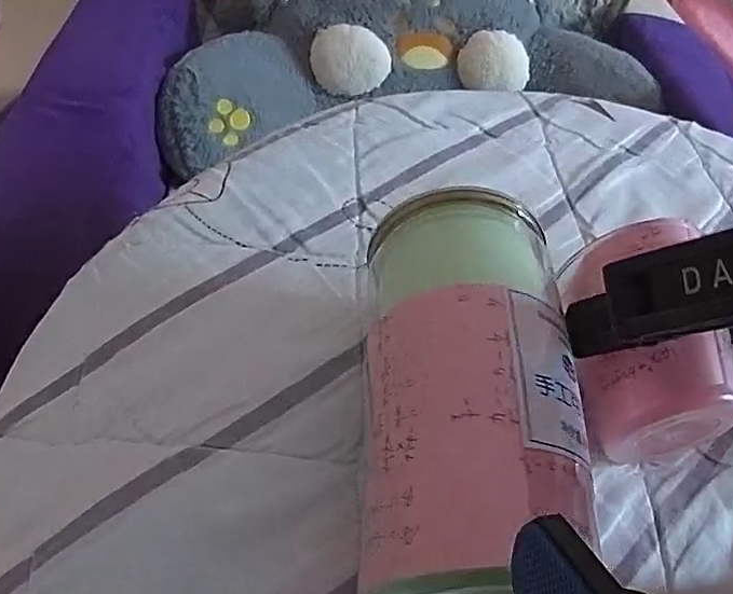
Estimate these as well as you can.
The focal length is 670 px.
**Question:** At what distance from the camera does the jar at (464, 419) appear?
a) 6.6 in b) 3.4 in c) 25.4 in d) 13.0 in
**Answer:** a)

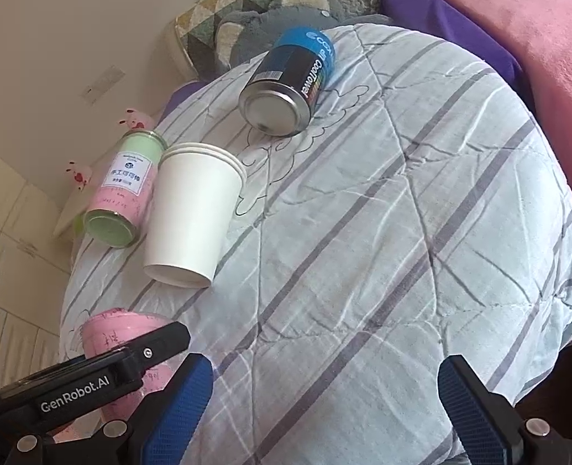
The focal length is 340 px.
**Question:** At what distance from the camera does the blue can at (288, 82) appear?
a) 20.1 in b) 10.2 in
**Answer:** b)

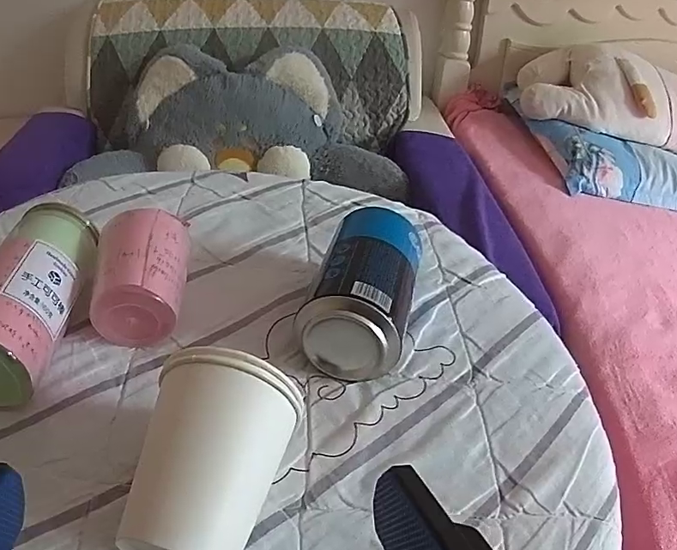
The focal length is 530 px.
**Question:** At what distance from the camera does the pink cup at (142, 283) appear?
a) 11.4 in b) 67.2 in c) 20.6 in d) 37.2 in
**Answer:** a)

